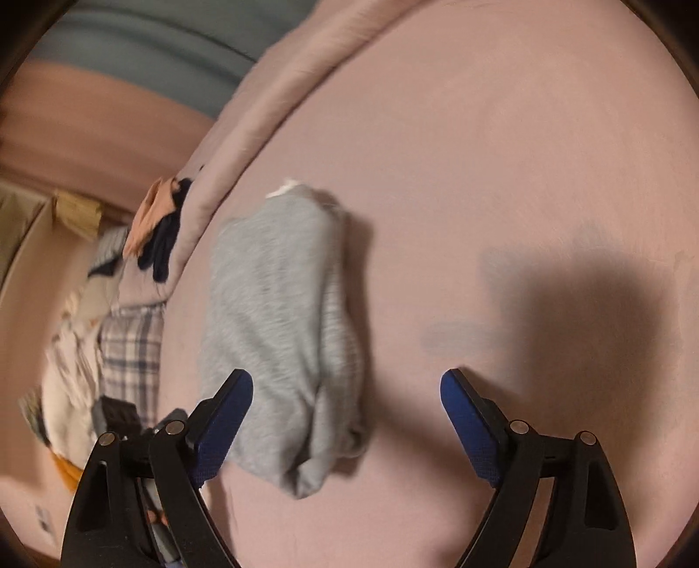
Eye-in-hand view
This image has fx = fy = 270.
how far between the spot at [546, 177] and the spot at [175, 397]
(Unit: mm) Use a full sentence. The actual distance between the spot at [546, 177] and the spot at [175, 397] is close to 653 millimetres.
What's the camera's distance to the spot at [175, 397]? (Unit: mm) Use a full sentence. From where the picture was taken, the spot at [175, 397] is about 462 millimetres away.
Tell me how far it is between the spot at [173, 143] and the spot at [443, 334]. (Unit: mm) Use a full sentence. The distance separating the spot at [173, 143] and the spot at [443, 334] is roughly 1378 millimetres.
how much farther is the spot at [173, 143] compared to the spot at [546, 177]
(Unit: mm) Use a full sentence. Along the viewing axis, the spot at [173, 143] lies beyond the spot at [546, 177] by 805 millimetres.
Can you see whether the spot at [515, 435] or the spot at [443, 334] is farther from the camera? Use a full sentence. Comparing the spot at [515, 435] with the spot at [443, 334], the object at greater depth is the spot at [443, 334].
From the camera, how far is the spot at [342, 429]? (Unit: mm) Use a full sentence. The estimated depth of the spot at [342, 429] from the camera is 129 millimetres.
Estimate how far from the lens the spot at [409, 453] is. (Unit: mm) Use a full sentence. The distance between the lens and the spot at [409, 453] is 109 millimetres.
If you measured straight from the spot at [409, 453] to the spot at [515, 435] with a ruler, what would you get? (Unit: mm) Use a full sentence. As the crow flies, the spot at [409, 453] to the spot at [515, 435] is 62 millimetres.
